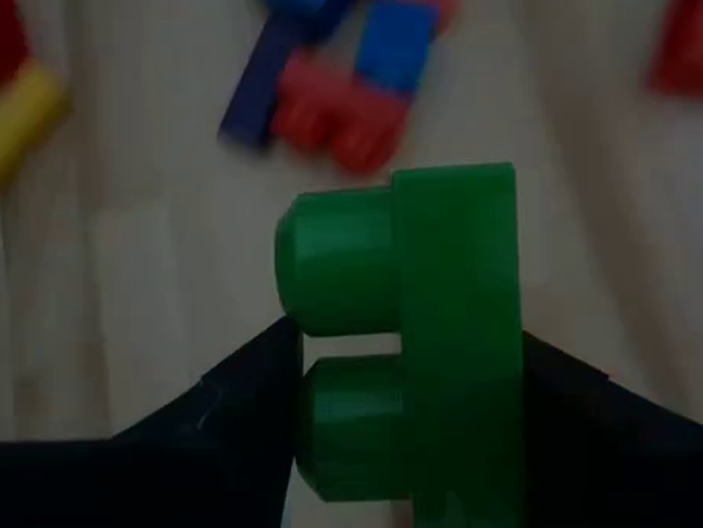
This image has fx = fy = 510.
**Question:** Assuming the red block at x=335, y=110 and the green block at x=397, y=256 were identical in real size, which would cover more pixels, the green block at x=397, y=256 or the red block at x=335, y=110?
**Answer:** the green block

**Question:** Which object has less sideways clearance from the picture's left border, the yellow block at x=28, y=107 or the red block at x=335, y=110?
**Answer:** the yellow block

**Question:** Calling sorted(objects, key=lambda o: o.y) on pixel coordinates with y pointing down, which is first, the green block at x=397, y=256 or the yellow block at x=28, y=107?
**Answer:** the yellow block

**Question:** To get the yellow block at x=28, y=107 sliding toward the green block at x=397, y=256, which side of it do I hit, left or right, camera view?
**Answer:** left

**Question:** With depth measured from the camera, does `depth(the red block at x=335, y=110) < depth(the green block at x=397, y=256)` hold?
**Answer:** no

